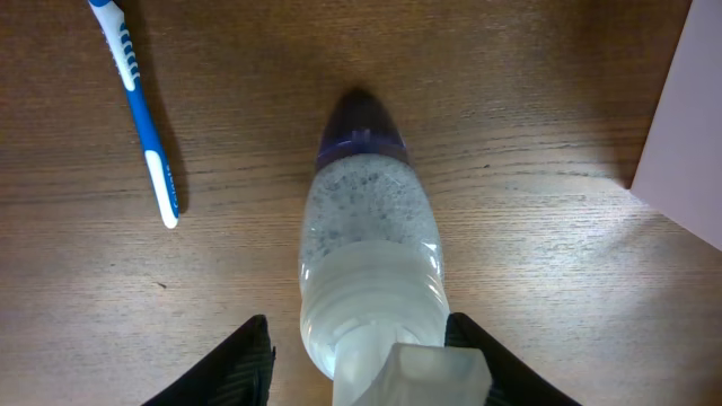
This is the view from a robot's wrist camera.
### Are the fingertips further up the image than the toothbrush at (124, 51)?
No

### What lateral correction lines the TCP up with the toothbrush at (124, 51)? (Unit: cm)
11.1 centimetres to the left

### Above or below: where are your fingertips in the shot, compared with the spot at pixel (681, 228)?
Below

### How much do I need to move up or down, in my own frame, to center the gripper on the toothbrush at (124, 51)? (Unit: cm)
6.2 centimetres up

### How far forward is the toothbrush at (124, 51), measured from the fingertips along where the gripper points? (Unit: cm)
About 11.3 centimetres

